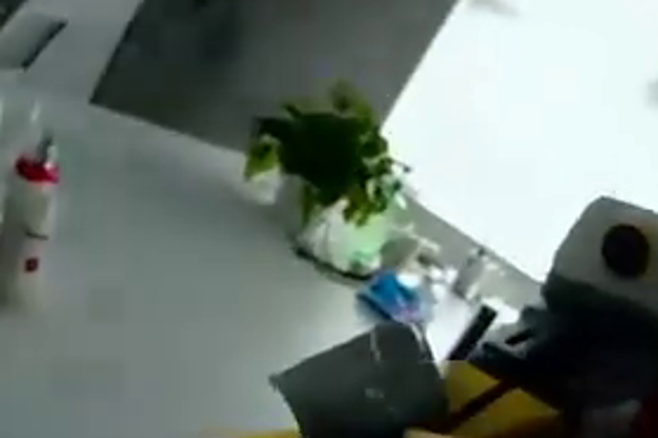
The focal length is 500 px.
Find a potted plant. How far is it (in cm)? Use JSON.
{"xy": [329, 149], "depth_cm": 114.4}
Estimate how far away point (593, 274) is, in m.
0.21
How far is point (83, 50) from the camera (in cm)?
257.1
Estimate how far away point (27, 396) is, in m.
0.29
